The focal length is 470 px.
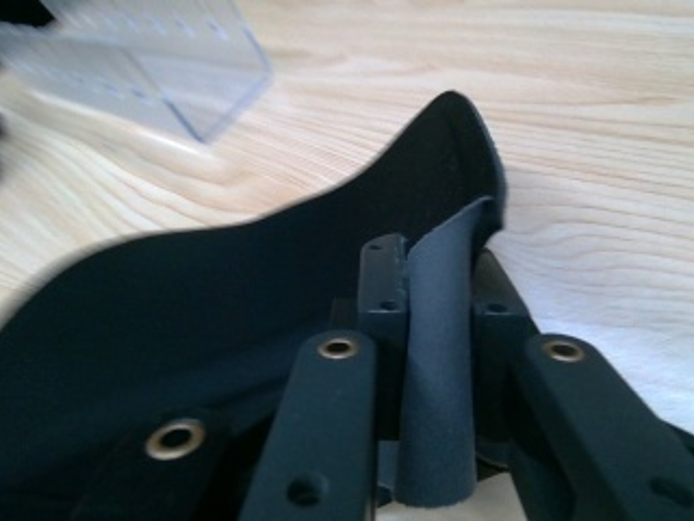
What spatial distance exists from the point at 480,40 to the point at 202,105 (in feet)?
0.562

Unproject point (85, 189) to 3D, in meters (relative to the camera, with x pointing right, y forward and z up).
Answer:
(-0.160, 0.303, 0.044)

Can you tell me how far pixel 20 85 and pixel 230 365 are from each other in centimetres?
44.5

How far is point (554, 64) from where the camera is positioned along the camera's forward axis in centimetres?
20.8

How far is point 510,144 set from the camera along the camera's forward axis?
19.0 centimetres

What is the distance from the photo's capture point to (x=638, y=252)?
144 mm

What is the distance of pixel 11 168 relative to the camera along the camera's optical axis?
0.367 m

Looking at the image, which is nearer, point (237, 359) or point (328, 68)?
point (237, 359)

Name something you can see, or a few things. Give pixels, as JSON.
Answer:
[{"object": "clear rack", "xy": [131, 66]}]

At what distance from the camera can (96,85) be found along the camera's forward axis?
316 millimetres

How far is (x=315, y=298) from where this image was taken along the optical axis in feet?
0.598

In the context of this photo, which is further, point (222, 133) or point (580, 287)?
point (222, 133)

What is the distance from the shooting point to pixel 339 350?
0.074 metres

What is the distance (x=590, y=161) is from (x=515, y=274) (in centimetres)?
5.6

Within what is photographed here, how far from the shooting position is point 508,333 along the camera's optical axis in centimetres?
7.8

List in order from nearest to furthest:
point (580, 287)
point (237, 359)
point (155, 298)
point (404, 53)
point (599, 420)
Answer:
1. point (599, 420)
2. point (580, 287)
3. point (237, 359)
4. point (155, 298)
5. point (404, 53)

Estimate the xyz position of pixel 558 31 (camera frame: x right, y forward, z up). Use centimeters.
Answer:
(10.3, 22.1, 11.2)

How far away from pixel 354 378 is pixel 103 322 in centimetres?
18.2
